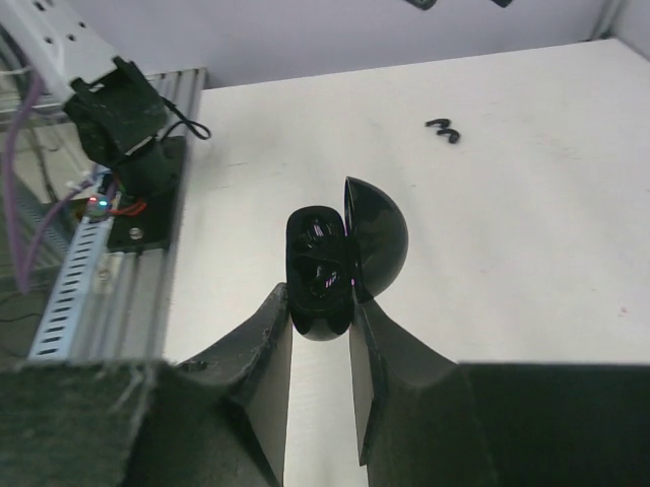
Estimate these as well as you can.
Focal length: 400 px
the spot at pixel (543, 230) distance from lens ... 408 mm.
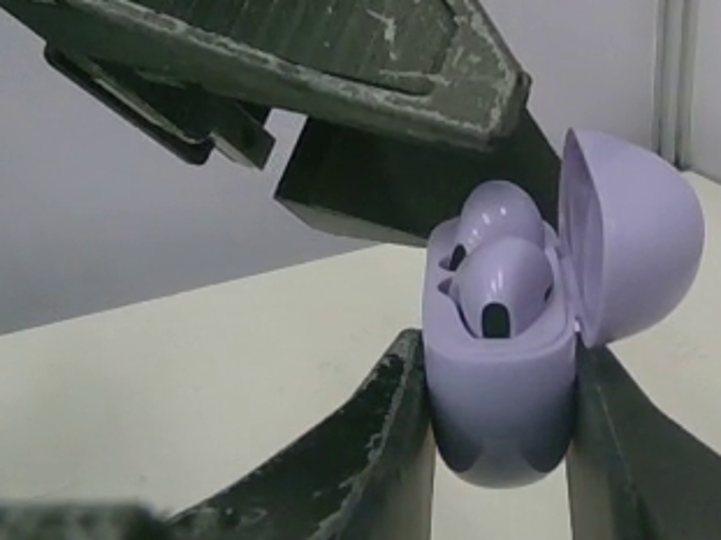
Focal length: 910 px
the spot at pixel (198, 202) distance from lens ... 801 mm.
